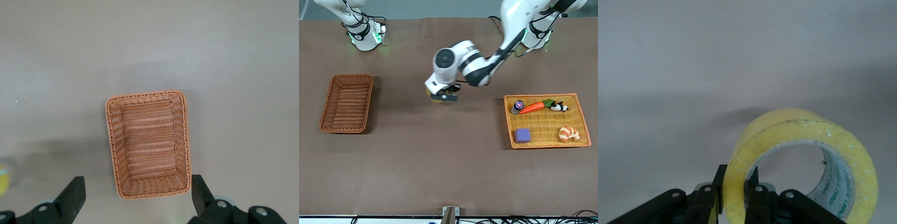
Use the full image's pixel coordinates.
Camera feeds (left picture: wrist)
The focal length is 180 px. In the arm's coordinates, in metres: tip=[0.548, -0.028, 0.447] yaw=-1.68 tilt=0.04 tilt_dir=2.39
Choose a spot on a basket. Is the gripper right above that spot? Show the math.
Basket: at (112, 139)
Where the gripper would land: (148, 112)
Error right in the image ≈ -0.110 m
Error up in the image ≈ -0.077 m
Image right, in the arm's axes = (cos(yaw), sin(yaw)) = (cos(-1.68), sin(-1.68)) = (-0.109, -0.994)
Image up, in the arm's axes = (-sin(yaw), cos(yaw)) = (0.994, -0.109)
Move = error right × image right + error up × image up = -0.110 × (-0.109, -0.994) + (-0.077) × (0.994, -0.109) = (-0.065, 0.118) m
New position = tip + move = (0.548, -0.028) + (-0.065, 0.118) = (0.483, 0.090) m
Length of the move = √((-0.065)² + 0.118²) = 0.135 m
Lined up (within 0.02 m)? 0.135 ≥ 0.02, so no
